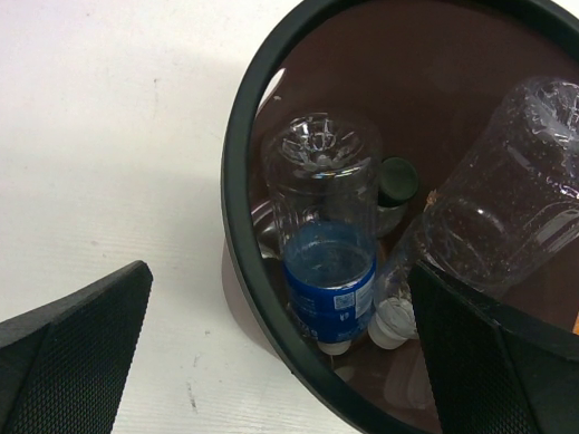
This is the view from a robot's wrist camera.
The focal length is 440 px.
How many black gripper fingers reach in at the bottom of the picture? Two gripper fingers
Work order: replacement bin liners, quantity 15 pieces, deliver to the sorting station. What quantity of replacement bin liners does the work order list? The work order lists 15 pieces.
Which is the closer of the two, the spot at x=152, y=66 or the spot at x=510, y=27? the spot at x=510, y=27
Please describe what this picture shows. A dark round bin holding clear plastic bottles, one with a blue label, stands on a scuffed white surface, with two black gripper fingers in the foreground.
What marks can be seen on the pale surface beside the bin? Small dark scuffs and specks
